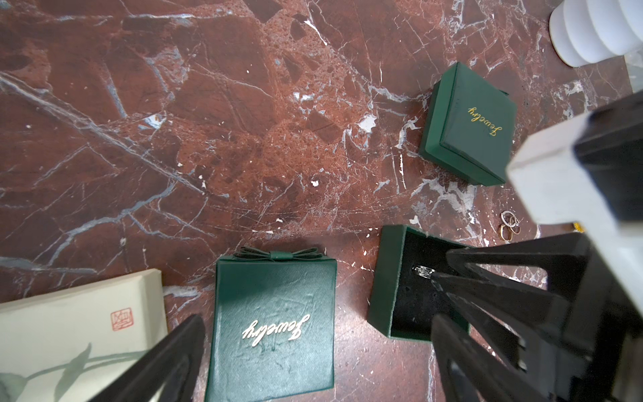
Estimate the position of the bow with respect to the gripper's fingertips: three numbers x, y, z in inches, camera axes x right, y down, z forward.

(-2.0, -0.6, 2.5)

